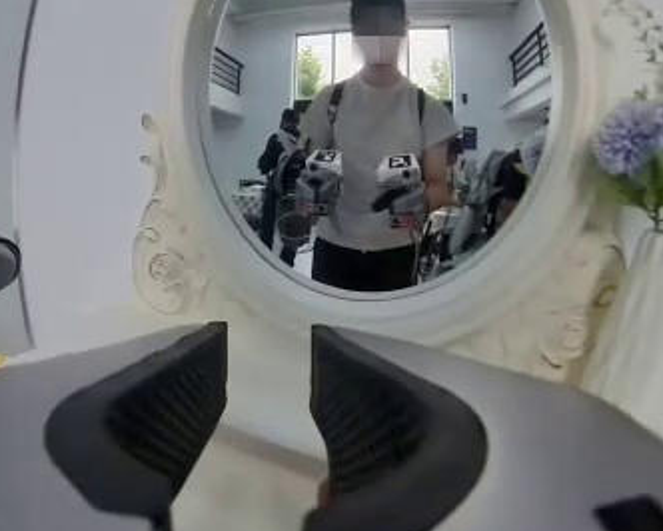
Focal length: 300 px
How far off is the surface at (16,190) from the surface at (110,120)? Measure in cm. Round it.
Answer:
~68 centimeters
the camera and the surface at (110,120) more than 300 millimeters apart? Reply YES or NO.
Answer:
YES
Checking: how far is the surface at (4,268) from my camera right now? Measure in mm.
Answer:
~102 millimeters
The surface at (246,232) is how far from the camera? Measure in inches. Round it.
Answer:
~15 inches
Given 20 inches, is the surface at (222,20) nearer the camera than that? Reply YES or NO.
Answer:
YES
